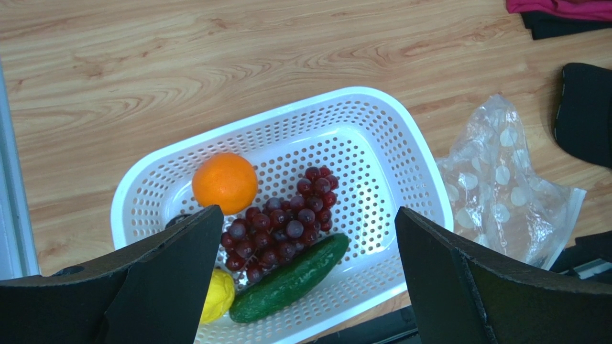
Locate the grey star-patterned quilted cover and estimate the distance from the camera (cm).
no grey star-patterned quilted cover in view

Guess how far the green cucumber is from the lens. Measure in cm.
37.0 cm

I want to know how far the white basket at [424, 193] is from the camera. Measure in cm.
38.7 cm

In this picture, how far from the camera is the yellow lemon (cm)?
34.4 cm

